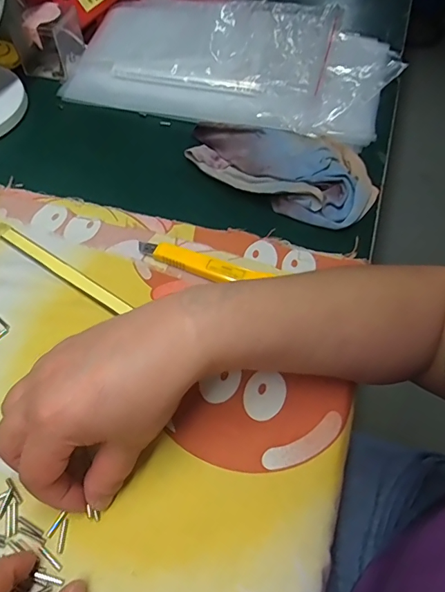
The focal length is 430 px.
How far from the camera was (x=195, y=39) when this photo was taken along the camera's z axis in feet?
1.584

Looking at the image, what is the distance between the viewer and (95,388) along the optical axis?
210 millimetres

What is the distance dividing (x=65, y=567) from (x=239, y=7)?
1.871ft

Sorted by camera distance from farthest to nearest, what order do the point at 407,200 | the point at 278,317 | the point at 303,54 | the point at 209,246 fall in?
the point at 407,200
the point at 303,54
the point at 209,246
the point at 278,317

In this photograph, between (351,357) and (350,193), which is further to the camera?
(350,193)

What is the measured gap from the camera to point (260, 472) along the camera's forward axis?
0.878 ft

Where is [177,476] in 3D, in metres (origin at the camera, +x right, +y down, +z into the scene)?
(-0.027, 0.111, 0.264)

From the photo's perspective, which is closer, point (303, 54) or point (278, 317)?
point (278, 317)

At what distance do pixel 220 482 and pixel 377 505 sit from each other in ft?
0.922

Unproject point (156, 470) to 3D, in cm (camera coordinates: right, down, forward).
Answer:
(-4.1, 10.8, 26.6)

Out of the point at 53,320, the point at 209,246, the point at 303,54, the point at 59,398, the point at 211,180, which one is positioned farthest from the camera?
the point at 303,54

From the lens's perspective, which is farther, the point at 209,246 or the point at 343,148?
the point at 343,148

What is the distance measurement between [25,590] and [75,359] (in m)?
0.130

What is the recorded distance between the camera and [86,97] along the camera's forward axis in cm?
47.3

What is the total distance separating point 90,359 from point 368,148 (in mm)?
355

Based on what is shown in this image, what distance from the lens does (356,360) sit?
0.275m

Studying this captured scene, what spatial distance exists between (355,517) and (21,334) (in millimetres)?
392

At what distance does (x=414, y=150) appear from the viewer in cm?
154.6

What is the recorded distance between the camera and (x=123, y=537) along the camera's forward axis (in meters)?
0.244

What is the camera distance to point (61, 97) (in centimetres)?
47.3

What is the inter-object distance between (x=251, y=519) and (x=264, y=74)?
1.416 feet

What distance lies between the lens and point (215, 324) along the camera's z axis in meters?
0.226

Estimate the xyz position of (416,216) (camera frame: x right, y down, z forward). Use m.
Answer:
(0.726, -0.297, 1.645)
